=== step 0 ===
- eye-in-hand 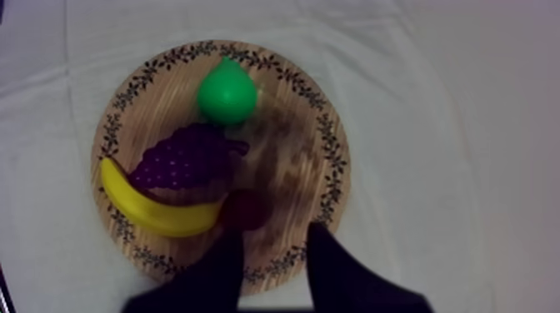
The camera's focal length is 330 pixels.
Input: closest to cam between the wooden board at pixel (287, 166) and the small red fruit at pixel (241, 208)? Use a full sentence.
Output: Of the wooden board at pixel (287, 166) and the small red fruit at pixel (241, 208), the shallower in depth is the small red fruit.
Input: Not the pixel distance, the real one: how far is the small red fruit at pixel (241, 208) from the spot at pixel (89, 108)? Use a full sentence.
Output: A string stretched from the small red fruit at pixel (241, 208) to the spot at pixel (89, 108) would measure 21.9 centimeters.
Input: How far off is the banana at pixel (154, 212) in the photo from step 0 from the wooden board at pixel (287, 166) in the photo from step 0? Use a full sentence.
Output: The segment joining the wooden board at pixel (287, 166) in the photo from step 0 and the banana at pixel (154, 212) in the photo from step 0 has a length of 16.2 centimeters.
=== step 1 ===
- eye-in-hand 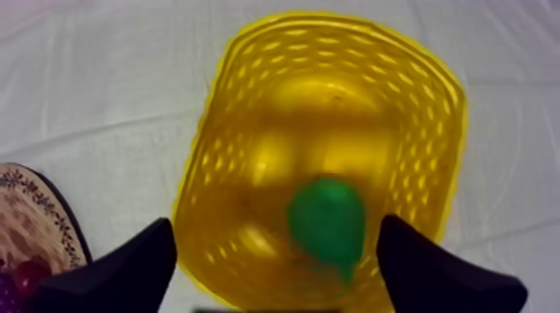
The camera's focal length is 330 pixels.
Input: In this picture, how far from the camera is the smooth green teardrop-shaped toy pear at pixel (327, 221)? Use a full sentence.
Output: From where the picture was taken, the smooth green teardrop-shaped toy pear at pixel (327, 221) is about 24.6 centimeters away.
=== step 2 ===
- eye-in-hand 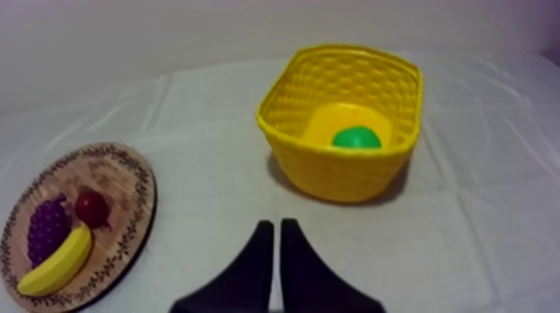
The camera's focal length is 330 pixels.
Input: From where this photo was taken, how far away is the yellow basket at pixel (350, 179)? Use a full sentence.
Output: The depth of the yellow basket at pixel (350, 179) is 33.8 centimeters.
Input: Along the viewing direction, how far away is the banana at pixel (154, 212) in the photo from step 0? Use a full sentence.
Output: The banana at pixel (154, 212) in the photo from step 0 sits 30.4 centimeters from the camera.
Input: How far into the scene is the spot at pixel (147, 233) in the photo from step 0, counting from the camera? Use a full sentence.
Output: The spot at pixel (147, 233) in the photo from step 0 has a depth from the camera of 32.4 centimeters.
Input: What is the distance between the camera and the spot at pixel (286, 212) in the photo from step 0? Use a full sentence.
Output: The range from the camera to the spot at pixel (286, 212) in the photo from step 0 is 37.3 centimeters.
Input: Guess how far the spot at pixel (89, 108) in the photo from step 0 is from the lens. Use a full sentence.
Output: The camera sees the spot at pixel (89, 108) in the photo from step 0 at a depth of 33.0 centimeters.
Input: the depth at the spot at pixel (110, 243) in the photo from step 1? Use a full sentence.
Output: Along the camera's viewing axis, the spot at pixel (110, 243) in the photo from step 1 is 30.3 centimeters out.
